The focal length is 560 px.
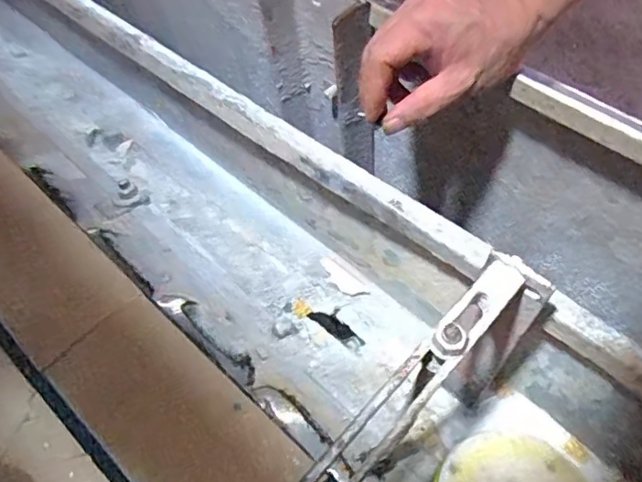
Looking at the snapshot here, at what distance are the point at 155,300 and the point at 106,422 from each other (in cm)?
12.3

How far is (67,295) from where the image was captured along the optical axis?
22.12 inches

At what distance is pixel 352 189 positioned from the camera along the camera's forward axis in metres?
0.490

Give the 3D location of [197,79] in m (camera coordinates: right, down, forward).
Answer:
(-0.122, -0.160, 0.557)

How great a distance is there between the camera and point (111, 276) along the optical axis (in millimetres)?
580

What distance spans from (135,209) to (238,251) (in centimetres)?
12.9

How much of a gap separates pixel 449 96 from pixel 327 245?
259 mm

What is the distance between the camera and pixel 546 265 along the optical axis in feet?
1.787

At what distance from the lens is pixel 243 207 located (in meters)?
0.651

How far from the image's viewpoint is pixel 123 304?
56.5cm

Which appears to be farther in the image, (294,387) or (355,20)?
(294,387)

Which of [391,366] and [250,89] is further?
[250,89]

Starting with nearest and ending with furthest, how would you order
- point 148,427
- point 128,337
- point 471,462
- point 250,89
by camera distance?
point 471,462
point 148,427
point 128,337
point 250,89

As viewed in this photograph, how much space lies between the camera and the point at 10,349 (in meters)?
0.538

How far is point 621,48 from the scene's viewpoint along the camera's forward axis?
1.772 meters

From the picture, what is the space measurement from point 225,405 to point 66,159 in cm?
38.2

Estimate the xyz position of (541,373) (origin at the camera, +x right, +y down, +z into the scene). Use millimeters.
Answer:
(190, 114, 478)

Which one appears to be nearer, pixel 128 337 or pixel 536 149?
pixel 536 149

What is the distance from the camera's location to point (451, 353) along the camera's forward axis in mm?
348

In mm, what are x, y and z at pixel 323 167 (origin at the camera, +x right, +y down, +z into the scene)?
(2, -65, 500)

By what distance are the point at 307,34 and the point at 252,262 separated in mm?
240

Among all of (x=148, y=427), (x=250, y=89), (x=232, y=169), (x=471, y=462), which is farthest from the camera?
(x=250, y=89)

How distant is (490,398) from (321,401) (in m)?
0.156
